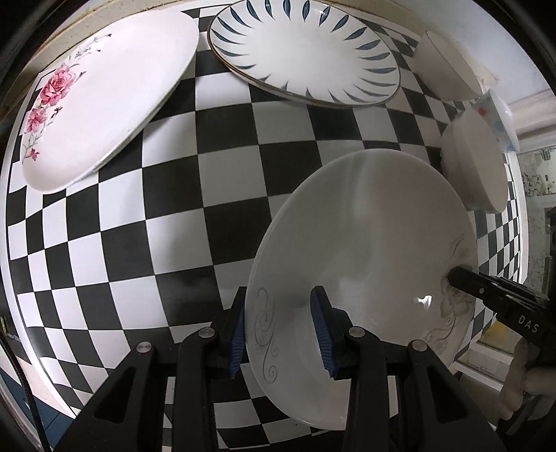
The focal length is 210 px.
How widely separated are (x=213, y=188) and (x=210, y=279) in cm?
7.7

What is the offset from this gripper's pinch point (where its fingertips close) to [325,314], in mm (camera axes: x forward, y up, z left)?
(-42, 0, -21)

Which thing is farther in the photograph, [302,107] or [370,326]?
[302,107]

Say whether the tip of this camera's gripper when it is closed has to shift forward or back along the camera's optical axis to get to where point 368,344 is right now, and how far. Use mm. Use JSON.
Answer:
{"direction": "back", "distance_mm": 67}

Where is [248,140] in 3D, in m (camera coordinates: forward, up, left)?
(0.177, 0.085, 0.027)

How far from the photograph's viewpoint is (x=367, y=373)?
0.169ft

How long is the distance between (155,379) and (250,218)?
141 millimetres

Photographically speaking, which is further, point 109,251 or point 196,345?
point 109,251

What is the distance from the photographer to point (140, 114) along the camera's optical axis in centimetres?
15.1

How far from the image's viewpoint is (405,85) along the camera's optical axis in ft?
0.712

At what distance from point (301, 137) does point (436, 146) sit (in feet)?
0.657

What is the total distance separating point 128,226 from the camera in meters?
0.158

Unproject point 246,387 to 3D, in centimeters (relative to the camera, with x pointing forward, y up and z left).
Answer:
(17.3, -15.3, 3.2)

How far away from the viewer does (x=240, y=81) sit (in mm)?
176

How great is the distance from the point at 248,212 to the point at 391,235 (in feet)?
0.399

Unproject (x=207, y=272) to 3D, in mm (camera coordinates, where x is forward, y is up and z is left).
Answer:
(171, -31, 60)

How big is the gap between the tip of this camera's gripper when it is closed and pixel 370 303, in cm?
9.5

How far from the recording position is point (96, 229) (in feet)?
0.496

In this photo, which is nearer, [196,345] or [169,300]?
[196,345]

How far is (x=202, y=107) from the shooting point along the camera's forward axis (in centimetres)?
16.9

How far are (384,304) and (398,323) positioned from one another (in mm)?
27

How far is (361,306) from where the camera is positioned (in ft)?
0.554

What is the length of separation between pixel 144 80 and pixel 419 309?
378 millimetres

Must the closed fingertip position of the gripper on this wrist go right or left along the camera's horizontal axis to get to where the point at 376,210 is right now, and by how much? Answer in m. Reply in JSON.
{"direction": "right", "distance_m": 0.072}

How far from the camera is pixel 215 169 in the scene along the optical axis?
17.2 centimetres
